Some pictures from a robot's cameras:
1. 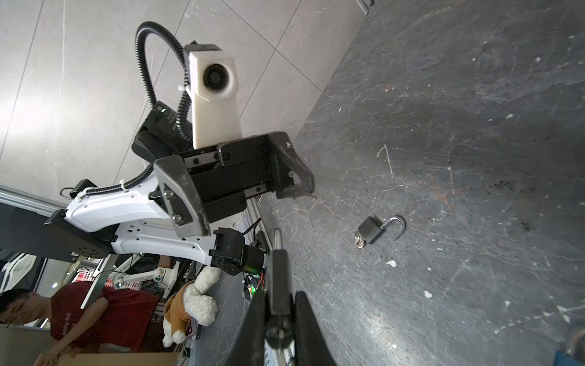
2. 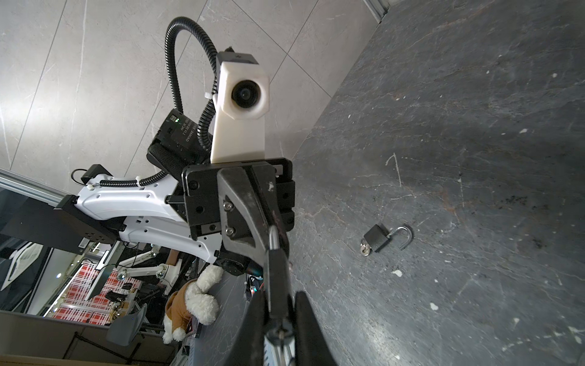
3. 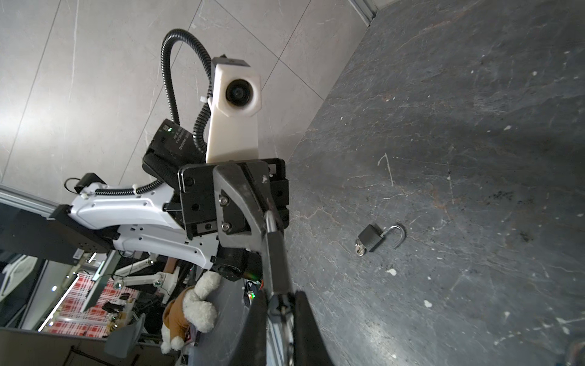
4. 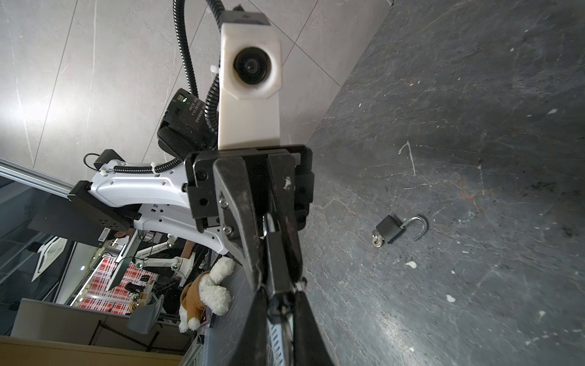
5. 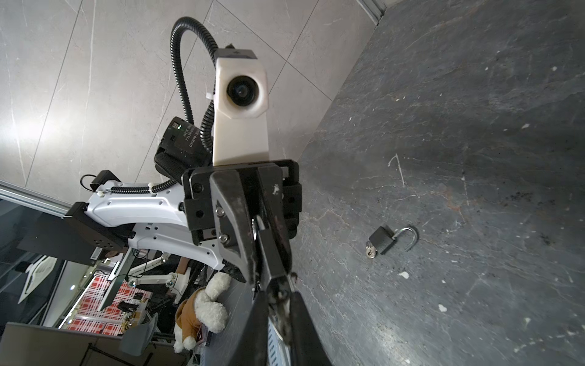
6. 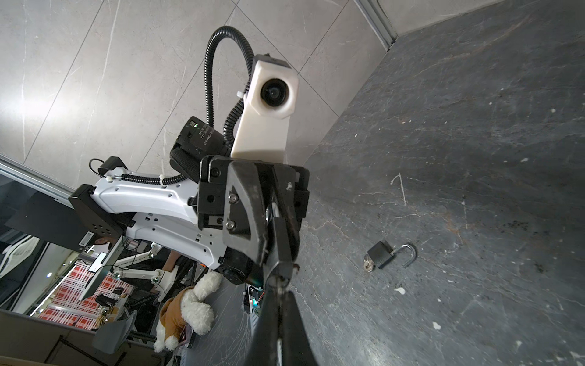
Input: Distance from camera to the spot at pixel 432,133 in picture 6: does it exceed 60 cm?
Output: nope
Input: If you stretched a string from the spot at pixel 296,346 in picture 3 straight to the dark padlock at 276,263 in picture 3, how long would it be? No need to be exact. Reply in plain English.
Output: Around 4 cm.
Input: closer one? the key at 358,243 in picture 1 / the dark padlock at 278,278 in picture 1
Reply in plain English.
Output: It looks like the dark padlock is nearer.
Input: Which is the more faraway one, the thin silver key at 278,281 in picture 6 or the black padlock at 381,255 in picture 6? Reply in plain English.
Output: That's the black padlock.
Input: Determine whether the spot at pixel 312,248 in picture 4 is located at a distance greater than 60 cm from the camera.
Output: nope
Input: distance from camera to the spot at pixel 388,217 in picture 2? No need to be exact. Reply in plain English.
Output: The spot at pixel 388,217 in picture 2 sits about 33 cm away.
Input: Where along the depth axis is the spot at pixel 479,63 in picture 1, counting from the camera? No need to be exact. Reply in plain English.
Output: Depth: 29 cm.
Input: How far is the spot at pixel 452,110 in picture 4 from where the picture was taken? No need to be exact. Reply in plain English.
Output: I'd estimate 31 cm.
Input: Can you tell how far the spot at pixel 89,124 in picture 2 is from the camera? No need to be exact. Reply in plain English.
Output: Close to 59 cm.
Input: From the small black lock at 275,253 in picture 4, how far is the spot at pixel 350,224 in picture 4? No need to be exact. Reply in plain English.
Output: roughly 33 cm
